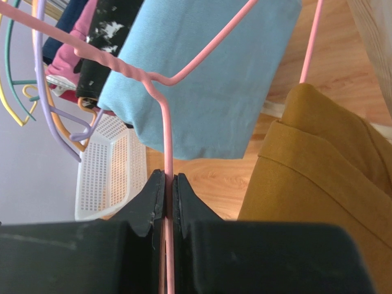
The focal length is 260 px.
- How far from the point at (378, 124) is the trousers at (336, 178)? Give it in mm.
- About 286 mm
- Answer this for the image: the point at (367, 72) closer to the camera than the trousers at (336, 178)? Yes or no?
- No
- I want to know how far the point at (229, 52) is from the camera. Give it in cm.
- About 37.0 cm
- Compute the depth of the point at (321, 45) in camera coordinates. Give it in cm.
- About 57.4 cm
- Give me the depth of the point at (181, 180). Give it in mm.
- About 120 mm
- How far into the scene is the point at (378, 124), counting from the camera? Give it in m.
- About 0.436 m
